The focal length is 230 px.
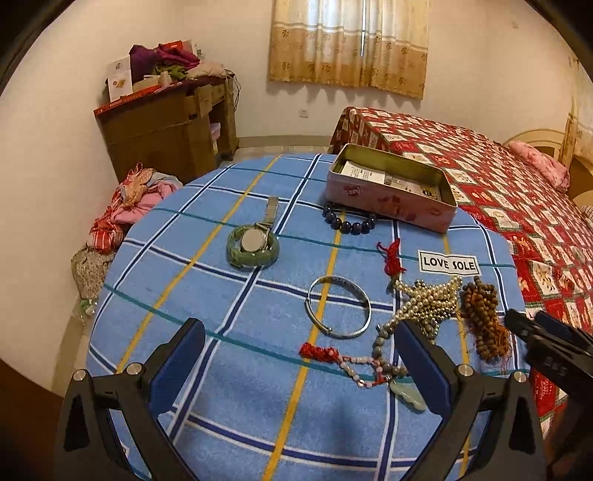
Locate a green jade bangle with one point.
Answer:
[253, 250]

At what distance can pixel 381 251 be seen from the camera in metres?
0.27

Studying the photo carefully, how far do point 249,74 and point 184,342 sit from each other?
222.8 centimetres

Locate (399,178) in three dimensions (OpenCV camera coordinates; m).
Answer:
(0.194, -0.147, 0.391)

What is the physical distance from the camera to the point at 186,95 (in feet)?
2.60

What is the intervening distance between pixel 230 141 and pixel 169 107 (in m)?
0.98

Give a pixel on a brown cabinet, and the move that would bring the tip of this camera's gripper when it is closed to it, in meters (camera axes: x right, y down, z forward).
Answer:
[167, 130], offset (-0.654, -0.660, 0.742)

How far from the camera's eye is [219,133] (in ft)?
4.93

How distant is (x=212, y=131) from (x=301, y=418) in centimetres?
166.6

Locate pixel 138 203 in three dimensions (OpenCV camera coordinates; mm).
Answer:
(-778, -254, 889)

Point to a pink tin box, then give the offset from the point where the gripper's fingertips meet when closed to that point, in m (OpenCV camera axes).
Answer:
(393,202), offset (0.131, -0.108, 0.159)

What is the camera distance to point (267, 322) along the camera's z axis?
0.663 ft

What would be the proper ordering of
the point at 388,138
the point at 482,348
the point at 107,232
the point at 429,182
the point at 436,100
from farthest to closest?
the point at 436,100 > the point at 107,232 > the point at 388,138 > the point at 429,182 > the point at 482,348

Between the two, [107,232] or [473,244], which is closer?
[473,244]

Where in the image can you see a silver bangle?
(339, 307)

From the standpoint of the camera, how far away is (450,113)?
168.3cm

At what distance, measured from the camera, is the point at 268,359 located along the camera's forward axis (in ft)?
0.57

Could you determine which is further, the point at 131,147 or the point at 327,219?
the point at 131,147

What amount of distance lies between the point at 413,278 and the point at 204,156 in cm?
127.7

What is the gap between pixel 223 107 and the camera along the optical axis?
1434 mm

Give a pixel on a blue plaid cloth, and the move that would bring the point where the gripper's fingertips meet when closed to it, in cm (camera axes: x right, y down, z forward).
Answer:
(222, 370), offset (-6.2, 6.0, 3.3)

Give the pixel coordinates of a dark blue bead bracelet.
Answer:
(346,225)

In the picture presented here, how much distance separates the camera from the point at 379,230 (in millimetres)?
301
